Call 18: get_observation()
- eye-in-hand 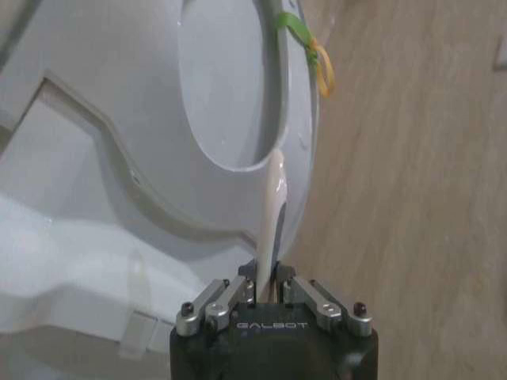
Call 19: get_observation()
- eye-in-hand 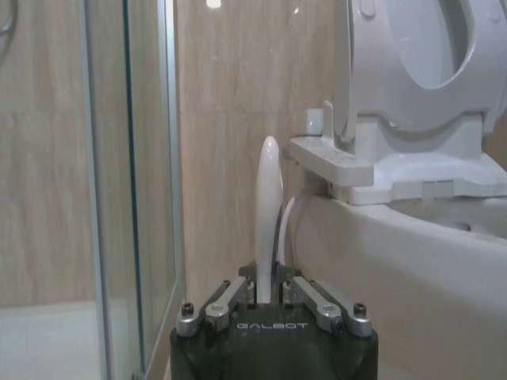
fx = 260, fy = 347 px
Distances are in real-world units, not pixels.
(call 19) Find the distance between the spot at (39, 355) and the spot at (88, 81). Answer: It comes to 67.7 centimeters.
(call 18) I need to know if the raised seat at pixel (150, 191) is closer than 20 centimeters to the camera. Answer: no
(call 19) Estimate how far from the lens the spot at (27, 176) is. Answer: 79.9 centimeters, roughly.
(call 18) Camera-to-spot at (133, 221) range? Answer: It's 32.5 centimeters away.
